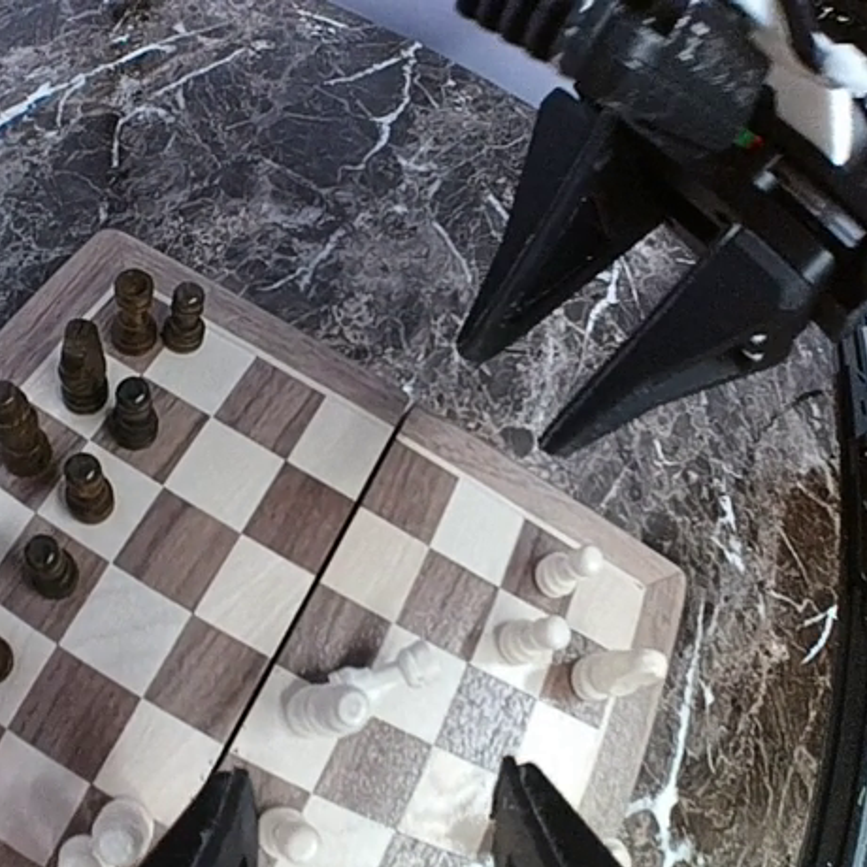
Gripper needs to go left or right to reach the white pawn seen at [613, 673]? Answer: right
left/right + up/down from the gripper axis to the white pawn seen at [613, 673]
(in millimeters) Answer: right 82 millimeters, down 60 millimeters
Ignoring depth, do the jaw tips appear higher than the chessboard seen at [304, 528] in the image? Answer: no
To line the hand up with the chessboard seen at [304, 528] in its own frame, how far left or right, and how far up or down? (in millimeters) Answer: left 22 millimeters, down 21 millimeters
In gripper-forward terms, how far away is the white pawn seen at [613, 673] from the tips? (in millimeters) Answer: 89 millimeters
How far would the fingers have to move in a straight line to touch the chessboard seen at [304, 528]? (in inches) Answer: 4.9 inches
